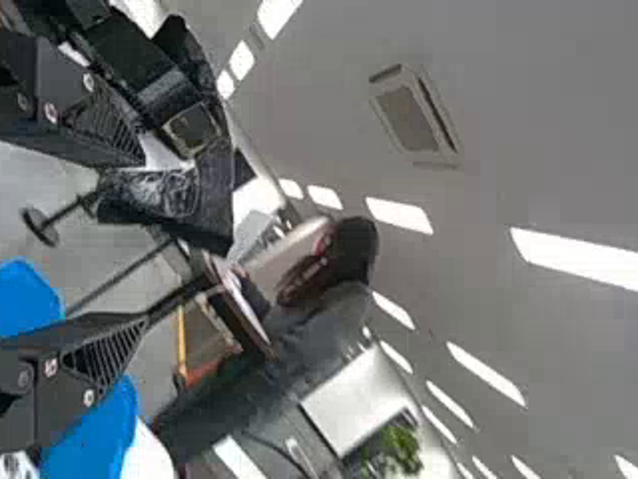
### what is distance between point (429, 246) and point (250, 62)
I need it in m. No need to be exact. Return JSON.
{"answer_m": 3.4}

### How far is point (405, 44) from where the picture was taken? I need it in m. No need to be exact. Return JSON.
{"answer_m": 3.0}

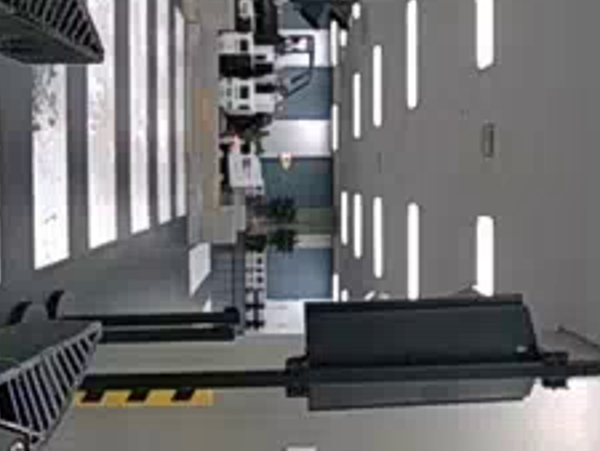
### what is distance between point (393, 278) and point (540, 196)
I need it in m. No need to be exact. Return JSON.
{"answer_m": 4.1}

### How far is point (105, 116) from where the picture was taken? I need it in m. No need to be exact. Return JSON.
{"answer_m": 3.5}

